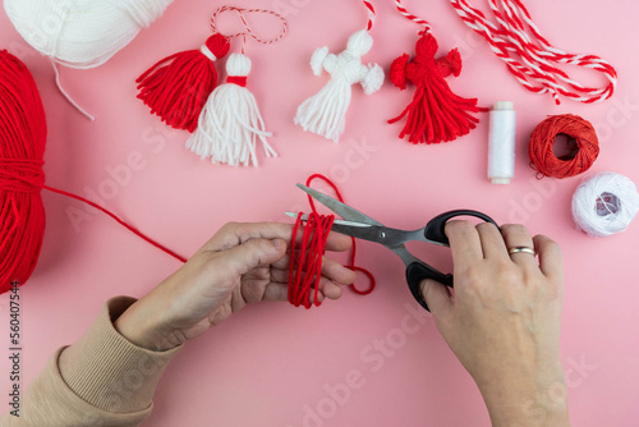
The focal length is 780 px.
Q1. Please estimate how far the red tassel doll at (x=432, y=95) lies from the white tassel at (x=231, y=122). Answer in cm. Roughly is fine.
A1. Looks like 16 cm.

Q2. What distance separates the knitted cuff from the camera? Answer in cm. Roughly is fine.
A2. About 56 cm from the camera.

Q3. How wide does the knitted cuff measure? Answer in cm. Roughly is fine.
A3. Around 8 cm across.

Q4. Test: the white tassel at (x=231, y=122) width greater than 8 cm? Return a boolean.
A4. False

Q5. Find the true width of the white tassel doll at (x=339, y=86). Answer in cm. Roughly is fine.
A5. roughly 5 cm

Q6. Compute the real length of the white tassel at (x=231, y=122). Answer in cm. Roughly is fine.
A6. That's around 9 cm.

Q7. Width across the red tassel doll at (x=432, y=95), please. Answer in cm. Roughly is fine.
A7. Roughly 7 cm.

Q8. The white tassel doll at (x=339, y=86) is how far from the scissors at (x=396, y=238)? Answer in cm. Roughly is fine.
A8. That's roughly 13 cm.

